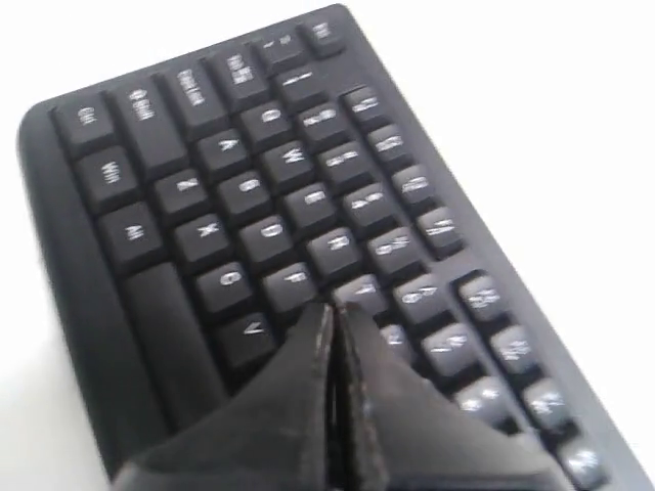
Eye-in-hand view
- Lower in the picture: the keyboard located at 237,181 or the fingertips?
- The fingertips are lower in the picture.
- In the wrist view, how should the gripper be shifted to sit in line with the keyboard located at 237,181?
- You'd go 3.2 cm to the left and 2.6 cm up.
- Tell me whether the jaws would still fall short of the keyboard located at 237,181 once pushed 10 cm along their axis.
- No.
